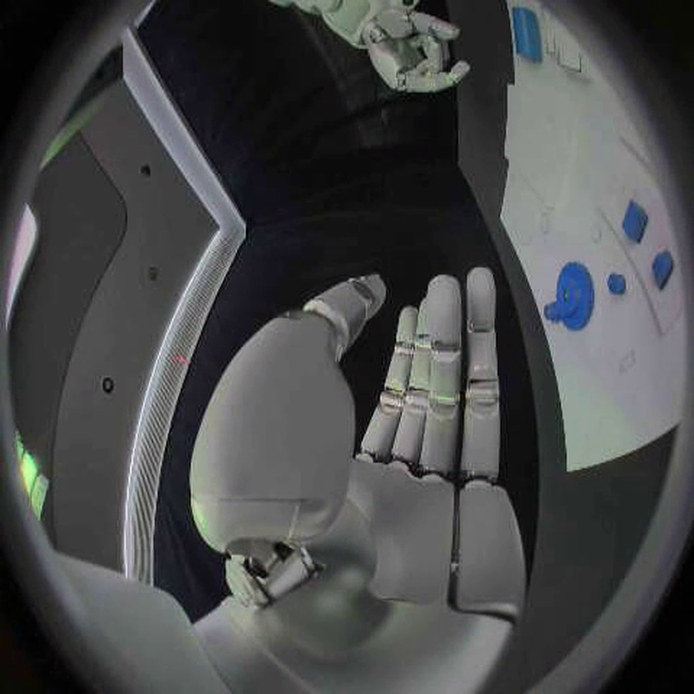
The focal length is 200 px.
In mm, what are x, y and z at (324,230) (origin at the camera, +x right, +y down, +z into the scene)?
(-148, -558, 1087)

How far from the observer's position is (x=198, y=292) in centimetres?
129.5

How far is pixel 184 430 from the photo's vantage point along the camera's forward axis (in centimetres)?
100.4

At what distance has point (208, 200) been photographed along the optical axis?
1.377 metres

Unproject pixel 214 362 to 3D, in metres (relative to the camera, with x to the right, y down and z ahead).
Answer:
(-0.865, 0.073, 1.090)

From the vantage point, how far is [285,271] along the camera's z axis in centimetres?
111.1

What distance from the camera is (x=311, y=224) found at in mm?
1172

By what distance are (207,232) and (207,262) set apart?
0.268 m

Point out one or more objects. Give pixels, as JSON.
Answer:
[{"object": "board", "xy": [579, 174]}]

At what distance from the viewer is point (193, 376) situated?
1.142m

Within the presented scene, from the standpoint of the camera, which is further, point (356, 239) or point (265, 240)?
point (265, 240)

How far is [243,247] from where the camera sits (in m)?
1.522

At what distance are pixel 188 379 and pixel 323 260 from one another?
3.901ft

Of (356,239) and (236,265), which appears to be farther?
(236,265)

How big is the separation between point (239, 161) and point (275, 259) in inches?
35.28

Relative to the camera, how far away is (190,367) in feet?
3.927

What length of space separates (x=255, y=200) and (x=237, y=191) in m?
0.242
